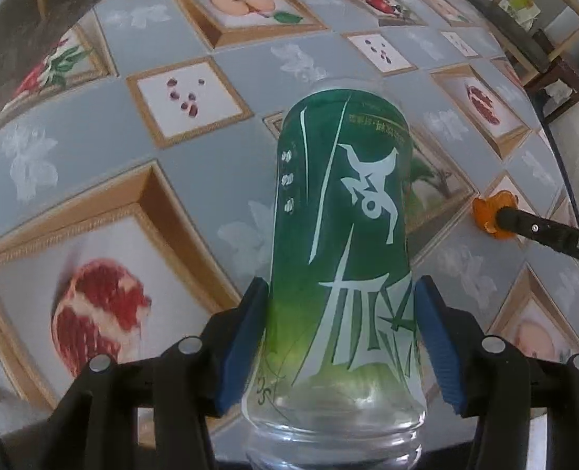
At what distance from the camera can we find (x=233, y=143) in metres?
0.19

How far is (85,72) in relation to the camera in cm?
16.9

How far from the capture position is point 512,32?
792mm

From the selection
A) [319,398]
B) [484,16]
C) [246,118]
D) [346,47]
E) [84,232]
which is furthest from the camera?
[484,16]

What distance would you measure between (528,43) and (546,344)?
1246 mm

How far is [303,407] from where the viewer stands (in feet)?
0.27

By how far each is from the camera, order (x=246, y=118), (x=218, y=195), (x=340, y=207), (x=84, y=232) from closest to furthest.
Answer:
1. (x=340, y=207)
2. (x=84, y=232)
3. (x=218, y=195)
4. (x=246, y=118)

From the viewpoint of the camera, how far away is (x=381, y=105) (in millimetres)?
137

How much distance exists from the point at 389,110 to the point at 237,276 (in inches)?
4.29

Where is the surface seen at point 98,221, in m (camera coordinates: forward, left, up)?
(0.145, 0.098, 0.005)

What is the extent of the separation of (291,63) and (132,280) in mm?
196

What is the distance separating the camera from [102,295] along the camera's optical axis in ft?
0.44

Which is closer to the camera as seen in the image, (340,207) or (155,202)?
(340,207)

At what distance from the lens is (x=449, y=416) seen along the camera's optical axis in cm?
15.8

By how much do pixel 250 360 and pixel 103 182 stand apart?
0.12 meters

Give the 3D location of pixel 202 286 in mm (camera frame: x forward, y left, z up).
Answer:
(151, 42, -25)

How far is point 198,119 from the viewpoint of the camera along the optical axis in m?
0.18

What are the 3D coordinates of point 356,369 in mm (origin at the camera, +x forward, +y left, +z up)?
(88, -18, -40)

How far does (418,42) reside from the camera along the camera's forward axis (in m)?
0.32

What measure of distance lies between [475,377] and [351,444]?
0.134 feet

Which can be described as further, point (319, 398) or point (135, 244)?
point (135, 244)

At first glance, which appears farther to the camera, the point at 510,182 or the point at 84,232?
the point at 510,182
